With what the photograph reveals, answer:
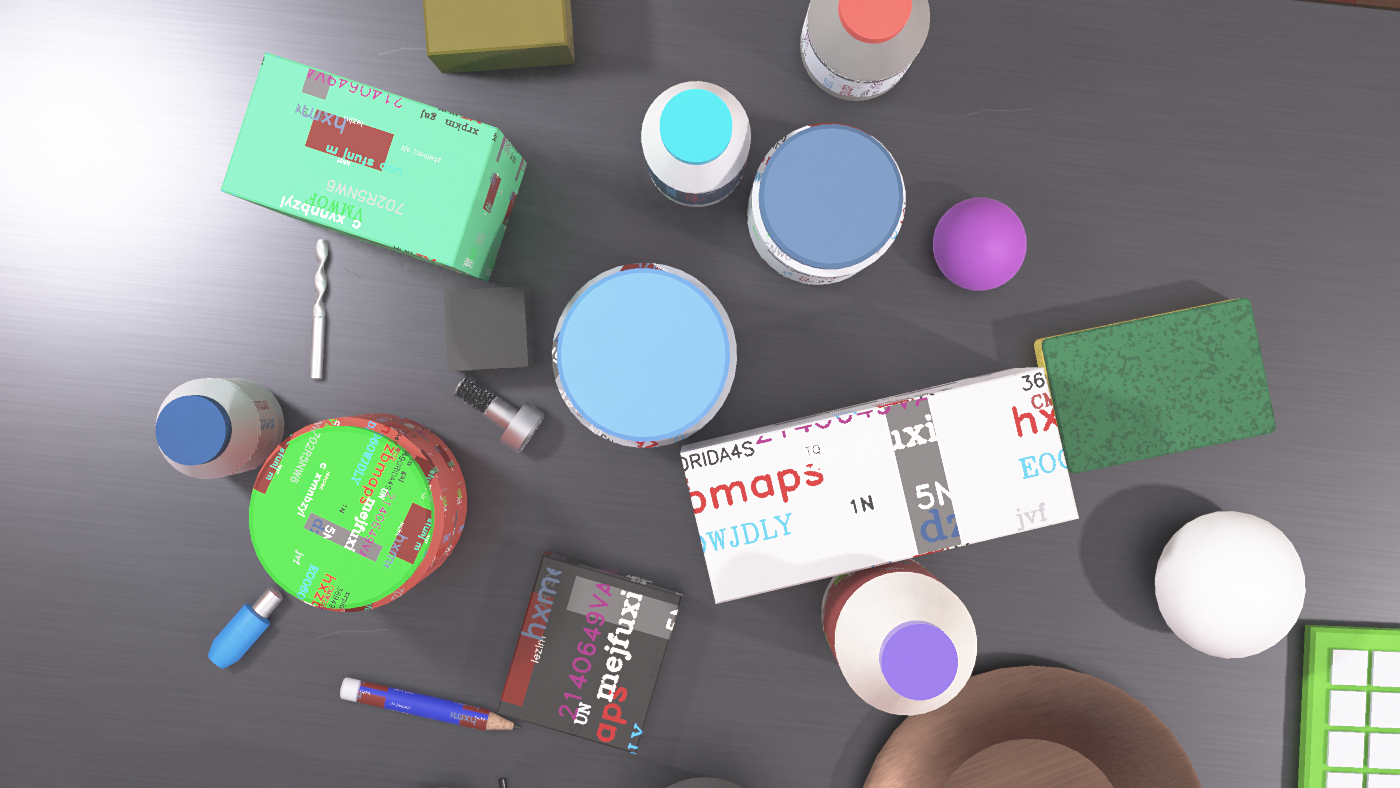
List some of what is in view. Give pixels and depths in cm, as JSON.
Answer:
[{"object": "sponge", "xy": [1157, 385], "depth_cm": 102.4}, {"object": "jar", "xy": [644, 355], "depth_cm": 95.3}]

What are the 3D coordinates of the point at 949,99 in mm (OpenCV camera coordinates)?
(117, -138, 1052)

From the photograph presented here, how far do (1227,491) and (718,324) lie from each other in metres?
0.271

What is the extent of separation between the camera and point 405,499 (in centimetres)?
93.4

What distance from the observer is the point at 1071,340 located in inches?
40.31

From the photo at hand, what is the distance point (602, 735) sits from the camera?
102.9 centimetres

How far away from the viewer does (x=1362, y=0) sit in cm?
196.6

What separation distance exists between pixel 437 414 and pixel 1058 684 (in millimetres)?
315

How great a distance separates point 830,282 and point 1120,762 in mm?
262

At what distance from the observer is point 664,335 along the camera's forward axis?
0.953m

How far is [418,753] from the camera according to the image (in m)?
1.055

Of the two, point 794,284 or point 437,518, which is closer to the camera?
point 437,518

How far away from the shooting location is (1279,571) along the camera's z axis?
992 mm

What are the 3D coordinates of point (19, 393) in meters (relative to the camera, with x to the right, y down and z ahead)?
(-0.320, 0.000, 1.053)

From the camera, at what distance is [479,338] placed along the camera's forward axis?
1017 millimetres

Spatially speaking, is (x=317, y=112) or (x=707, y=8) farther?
(x=707, y=8)

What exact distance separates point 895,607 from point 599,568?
183mm

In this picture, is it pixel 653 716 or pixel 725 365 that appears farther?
pixel 653 716
